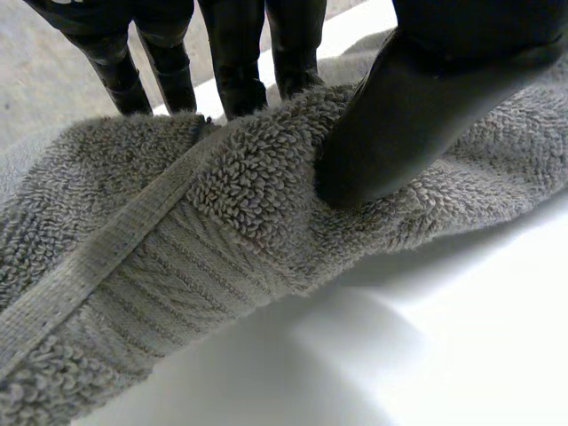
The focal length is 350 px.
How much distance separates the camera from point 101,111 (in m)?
0.607

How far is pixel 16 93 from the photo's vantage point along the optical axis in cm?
53.3

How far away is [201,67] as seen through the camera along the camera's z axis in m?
0.689

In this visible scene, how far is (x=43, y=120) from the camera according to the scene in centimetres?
56.2

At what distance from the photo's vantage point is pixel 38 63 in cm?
53.8

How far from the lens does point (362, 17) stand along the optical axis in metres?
0.761

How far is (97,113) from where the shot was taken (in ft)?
1.983
